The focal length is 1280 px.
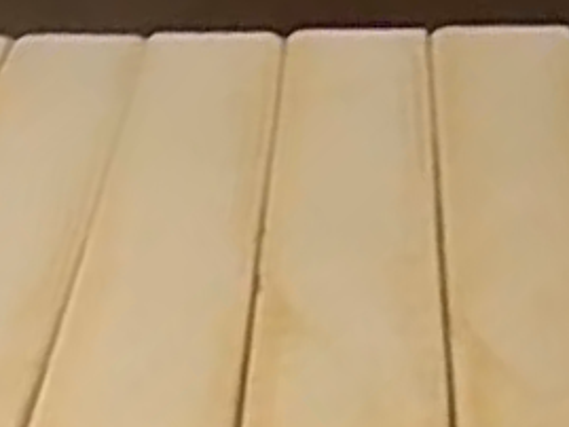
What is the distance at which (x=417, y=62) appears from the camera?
675mm

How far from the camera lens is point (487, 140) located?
0.614 m

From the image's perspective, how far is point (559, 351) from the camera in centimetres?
49.1

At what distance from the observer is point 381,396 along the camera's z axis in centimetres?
47.5

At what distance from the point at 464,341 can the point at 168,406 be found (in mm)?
118

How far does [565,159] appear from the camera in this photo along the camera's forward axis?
60.1 cm

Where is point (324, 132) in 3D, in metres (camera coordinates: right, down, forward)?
(0.019, -0.039, 0.619)

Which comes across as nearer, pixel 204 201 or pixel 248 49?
pixel 204 201

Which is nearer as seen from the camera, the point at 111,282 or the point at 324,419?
the point at 324,419

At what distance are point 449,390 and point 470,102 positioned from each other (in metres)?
0.205

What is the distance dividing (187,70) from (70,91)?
0.062 m

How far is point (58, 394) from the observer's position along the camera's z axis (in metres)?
0.481

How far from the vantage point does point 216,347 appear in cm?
49.6

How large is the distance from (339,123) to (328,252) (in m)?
0.099

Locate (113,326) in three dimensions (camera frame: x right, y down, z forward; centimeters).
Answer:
(-6.9, 4.5, 50.8)

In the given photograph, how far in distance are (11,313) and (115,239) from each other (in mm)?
60

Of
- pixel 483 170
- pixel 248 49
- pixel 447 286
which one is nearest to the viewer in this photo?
pixel 447 286

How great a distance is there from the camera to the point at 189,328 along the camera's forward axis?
0.506m

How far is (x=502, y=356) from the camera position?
49.0 centimetres

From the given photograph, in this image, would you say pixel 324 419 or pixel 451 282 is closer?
pixel 324 419

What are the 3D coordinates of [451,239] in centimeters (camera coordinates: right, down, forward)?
(7.1, 1.1, 55.1)

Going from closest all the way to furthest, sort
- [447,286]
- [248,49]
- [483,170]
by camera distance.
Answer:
[447,286] → [483,170] → [248,49]

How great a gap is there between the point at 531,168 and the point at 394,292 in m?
0.113
